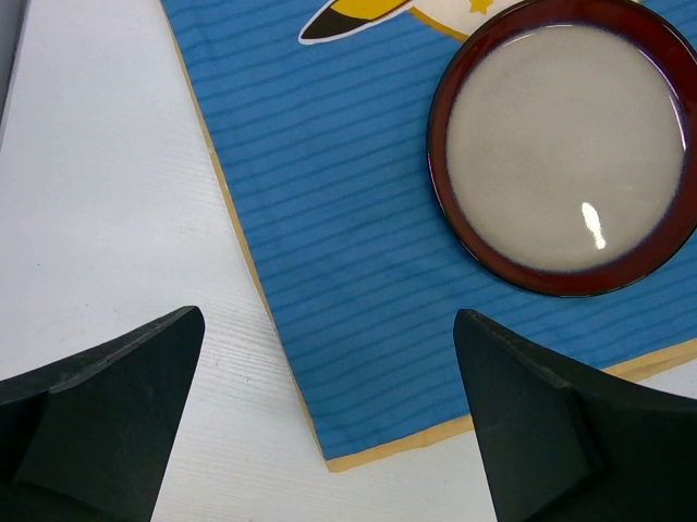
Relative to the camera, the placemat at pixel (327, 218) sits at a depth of 11.6 inches.
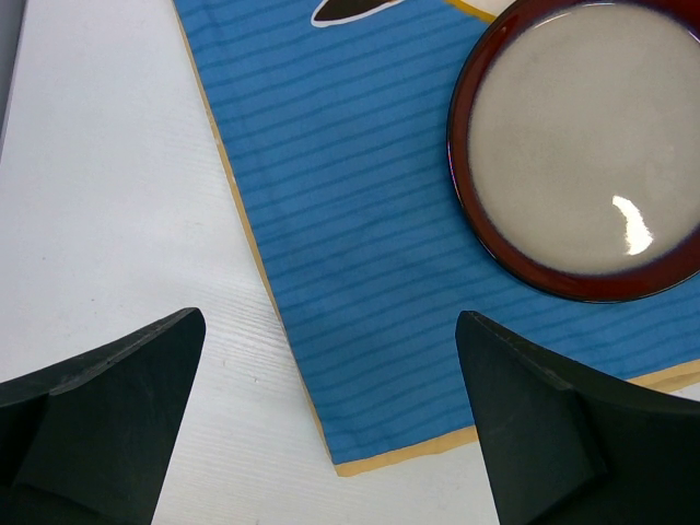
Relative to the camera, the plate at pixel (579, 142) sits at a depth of 10.8 inches.
